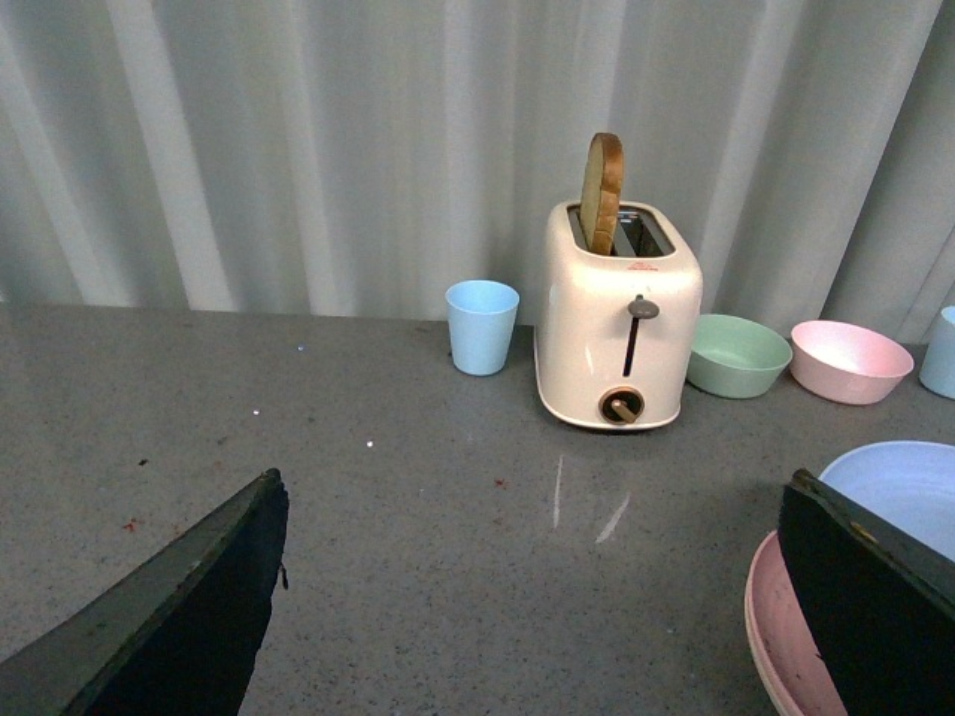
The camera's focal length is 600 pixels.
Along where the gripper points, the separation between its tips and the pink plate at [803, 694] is 12.1cm.
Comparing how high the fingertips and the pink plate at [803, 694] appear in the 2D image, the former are higher.
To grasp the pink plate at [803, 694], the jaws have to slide right.
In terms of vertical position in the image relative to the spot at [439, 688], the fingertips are further up.
